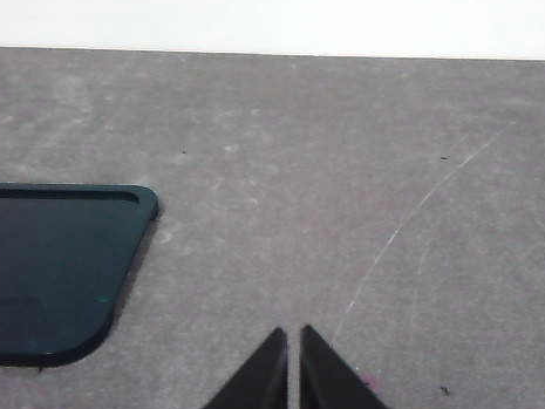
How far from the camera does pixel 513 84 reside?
59.9cm

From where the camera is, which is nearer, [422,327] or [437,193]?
[422,327]

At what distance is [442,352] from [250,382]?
201 mm

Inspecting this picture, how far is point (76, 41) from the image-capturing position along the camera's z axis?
2.221ft

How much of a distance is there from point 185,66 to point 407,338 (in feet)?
1.53

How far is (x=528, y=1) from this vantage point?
2.052 ft

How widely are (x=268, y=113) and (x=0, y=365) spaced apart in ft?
1.11

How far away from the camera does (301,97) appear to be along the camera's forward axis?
56.1 centimetres

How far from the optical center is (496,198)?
0.39m

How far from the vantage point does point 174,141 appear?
47.4 centimetres

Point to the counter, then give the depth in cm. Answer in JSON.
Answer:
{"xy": [399, 197], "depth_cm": 39.4}

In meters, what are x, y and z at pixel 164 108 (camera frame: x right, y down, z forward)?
(-0.107, -0.096, 0.533)

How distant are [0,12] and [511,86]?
2.011 feet

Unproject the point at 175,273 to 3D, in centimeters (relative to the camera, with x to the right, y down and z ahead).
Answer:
(-5.9, 4.2, 32.1)

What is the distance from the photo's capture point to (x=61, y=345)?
0.27m

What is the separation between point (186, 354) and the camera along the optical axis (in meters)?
0.27

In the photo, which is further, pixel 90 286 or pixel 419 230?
pixel 419 230

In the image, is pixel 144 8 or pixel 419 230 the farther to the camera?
pixel 144 8
